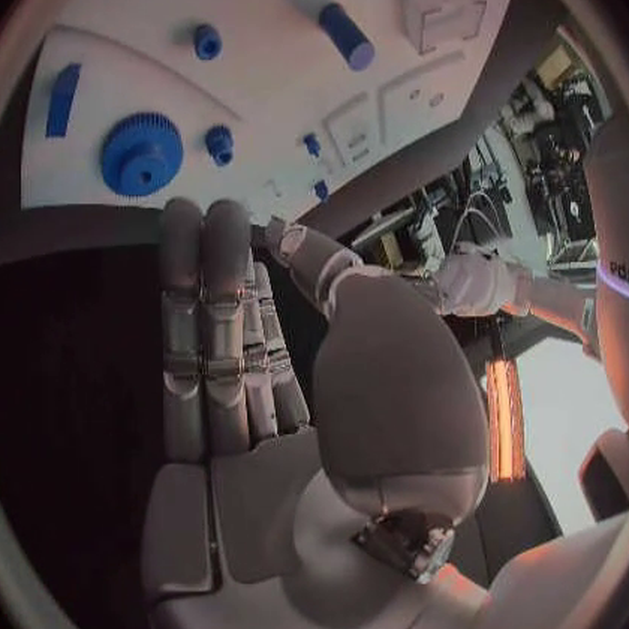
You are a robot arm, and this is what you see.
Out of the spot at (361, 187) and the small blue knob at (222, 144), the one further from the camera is the spot at (361, 187).
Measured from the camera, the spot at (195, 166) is 5.7 inches away.
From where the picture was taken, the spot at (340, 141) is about 8.1 inches away.
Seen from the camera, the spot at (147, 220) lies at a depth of 6.6 inches.
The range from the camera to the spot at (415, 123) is 8.7 inches.
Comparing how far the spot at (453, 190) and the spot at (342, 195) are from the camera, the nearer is the spot at (342, 195).
